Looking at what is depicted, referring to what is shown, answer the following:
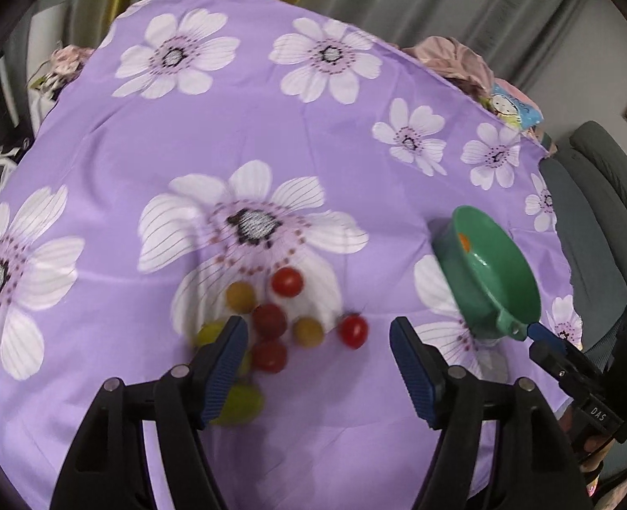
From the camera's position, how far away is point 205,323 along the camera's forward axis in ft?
0.577

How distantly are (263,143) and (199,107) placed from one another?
5.67 inches

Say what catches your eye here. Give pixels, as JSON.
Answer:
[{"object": "grey chair", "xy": [605, 241]}]

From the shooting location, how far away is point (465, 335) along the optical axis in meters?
0.237

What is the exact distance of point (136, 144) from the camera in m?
0.255

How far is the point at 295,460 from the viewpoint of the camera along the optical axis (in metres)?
0.146

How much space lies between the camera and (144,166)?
0.242 metres

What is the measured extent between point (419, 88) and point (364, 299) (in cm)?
56.5

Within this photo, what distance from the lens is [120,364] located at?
0.137 meters

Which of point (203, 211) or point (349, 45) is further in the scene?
point (349, 45)

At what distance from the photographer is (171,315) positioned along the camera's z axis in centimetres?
15.4

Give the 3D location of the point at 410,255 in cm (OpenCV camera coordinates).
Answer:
(11.5, 0.1, 28.9)

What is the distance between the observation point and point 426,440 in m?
0.179

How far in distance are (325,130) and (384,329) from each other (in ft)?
1.203

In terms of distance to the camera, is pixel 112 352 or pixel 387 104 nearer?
pixel 112 352

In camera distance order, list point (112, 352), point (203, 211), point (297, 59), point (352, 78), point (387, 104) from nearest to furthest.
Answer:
1. point (112, 352)
2. point (203, 211)
3. point (297, 59)
4. point (352, 78)
5. point (387, 104)

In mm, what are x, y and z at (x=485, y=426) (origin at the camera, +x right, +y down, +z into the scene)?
(202, 205, 201)

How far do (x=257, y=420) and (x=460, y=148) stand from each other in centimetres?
77.8
